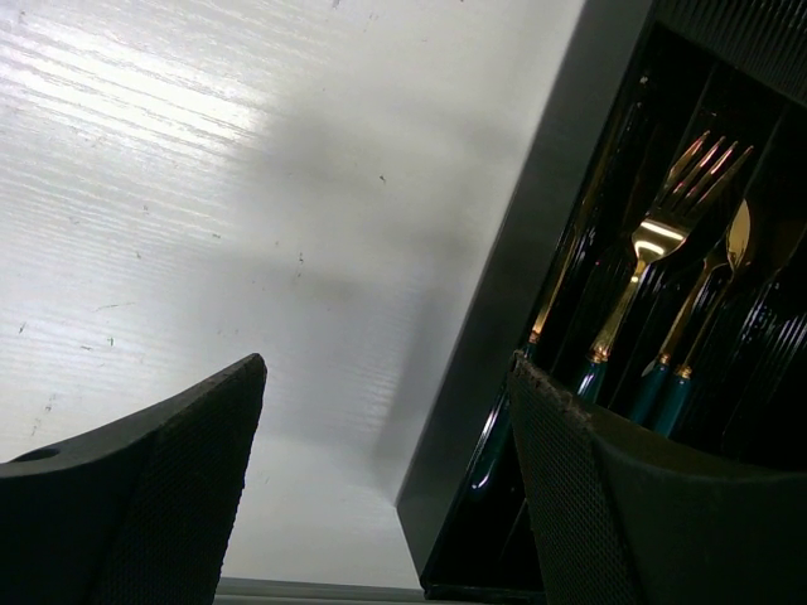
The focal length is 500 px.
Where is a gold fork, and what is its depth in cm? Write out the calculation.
Position in the image: (685, 198)
Opposite edges: (587, 356), (724, 138)
Size in the image = √((724 − 587)² + (356 − 138)²) = 257 px
Physical size ≈ 10.9 cm
Depth = focal length × physical size ÷ size in the image = 500 × 10.9 ÷ 257 = 21.2 cm
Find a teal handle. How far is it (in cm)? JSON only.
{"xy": [653, 378], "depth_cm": 25.7}
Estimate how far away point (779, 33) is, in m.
0.232
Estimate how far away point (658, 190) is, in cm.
20.2
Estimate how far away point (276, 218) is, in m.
0.205
